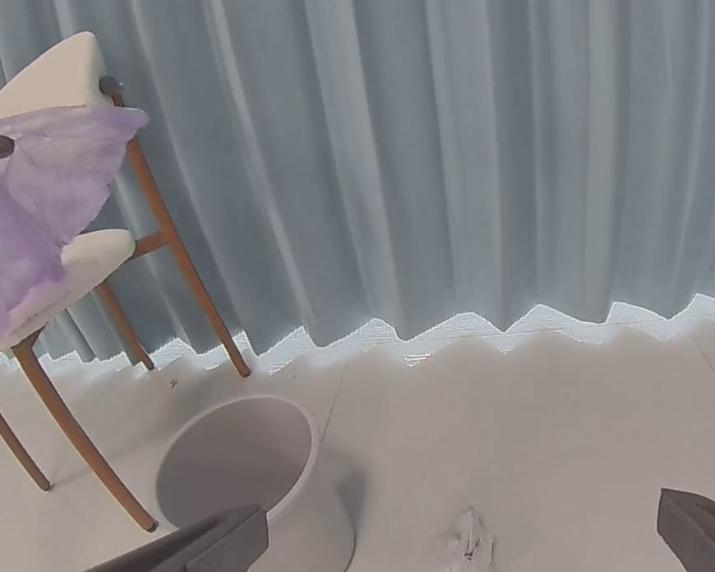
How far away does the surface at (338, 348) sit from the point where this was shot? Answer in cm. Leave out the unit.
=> 98.2
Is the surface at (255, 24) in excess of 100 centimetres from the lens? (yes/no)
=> No.
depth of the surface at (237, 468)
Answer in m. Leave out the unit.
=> 0.649
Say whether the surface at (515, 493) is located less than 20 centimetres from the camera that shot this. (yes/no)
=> No.
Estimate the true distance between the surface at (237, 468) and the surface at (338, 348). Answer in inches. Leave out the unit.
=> 15.4
